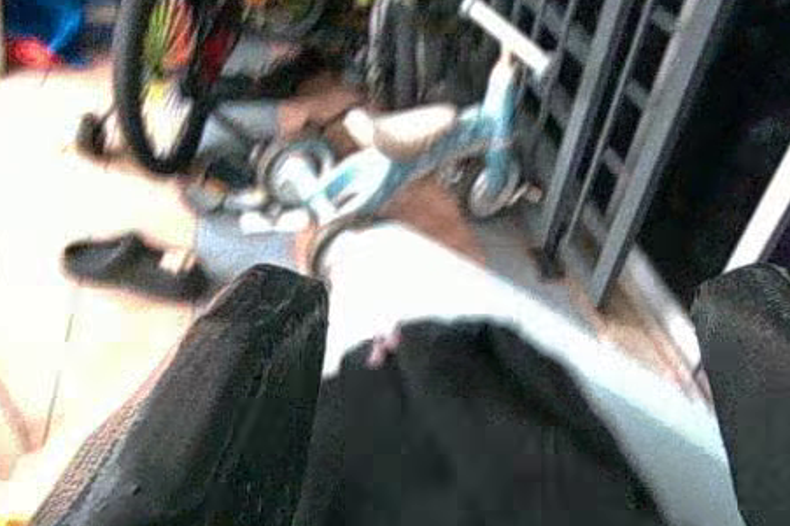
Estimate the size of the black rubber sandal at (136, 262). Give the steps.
Physical span ≈ 23.0 cm
Opposite edges: (64, 247), (205, 278)
Apparent span = √((205 - 64)² + (278 - 247)²) = 144 px
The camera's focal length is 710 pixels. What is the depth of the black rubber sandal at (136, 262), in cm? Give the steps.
Depth = focal length × physical span / apparent span = 710 × 23.0 / 144 = 113.4 cm
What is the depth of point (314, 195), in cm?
124.4
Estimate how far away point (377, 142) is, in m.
1.165
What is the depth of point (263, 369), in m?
0.073
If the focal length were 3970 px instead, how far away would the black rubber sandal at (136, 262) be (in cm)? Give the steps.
Depth = focal length × physical span / apparent span = 3970 × 23.0 / 144 = 634.1 cm
